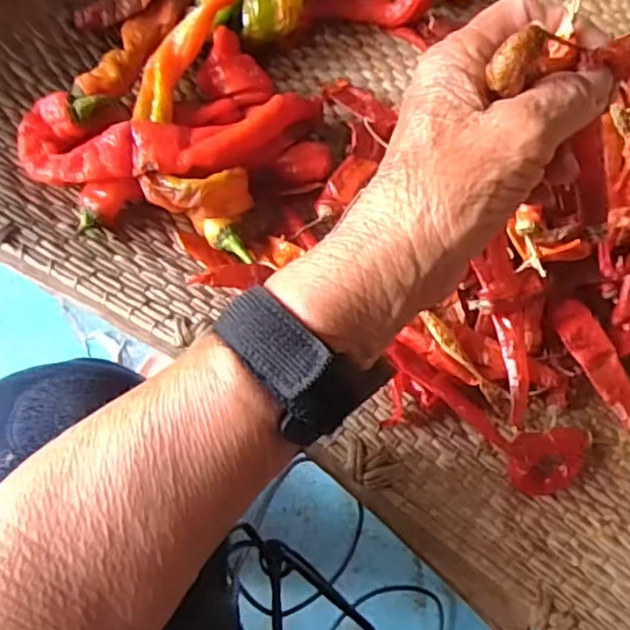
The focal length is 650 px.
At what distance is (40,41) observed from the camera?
398 millimetres

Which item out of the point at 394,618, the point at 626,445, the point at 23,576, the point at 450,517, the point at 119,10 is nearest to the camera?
the point at 23,576

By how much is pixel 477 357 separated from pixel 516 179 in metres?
0.16

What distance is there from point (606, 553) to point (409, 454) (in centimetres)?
11.5

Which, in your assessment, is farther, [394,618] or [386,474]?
[394,618]

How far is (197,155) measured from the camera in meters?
0.37

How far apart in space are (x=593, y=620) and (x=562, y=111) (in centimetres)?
24.9

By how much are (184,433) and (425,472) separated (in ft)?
0.56

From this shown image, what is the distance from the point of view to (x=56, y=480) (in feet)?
0.69

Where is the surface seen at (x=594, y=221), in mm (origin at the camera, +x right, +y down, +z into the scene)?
(124, -41, 285)

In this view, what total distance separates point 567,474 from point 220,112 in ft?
0.95

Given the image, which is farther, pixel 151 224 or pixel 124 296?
pixel 151 224

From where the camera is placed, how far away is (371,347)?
9.14 inches

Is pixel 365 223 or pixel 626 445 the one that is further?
pixel 626 445

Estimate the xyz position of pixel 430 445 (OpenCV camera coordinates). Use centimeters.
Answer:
(6.3, 7.1, 35.2)

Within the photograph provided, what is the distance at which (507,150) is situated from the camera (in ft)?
0.70

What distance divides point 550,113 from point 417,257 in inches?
2.60

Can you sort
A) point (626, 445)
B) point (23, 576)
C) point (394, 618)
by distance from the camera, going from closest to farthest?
point (23, 576) < point (626, 445) < point (394, 618)

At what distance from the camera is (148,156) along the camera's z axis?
36.4cm

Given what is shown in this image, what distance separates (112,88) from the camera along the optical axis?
1.268 ft

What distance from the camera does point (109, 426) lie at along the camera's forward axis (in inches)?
8.58

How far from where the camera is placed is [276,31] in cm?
42.9

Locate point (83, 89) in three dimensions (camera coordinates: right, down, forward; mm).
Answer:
(-133, -130, 381)
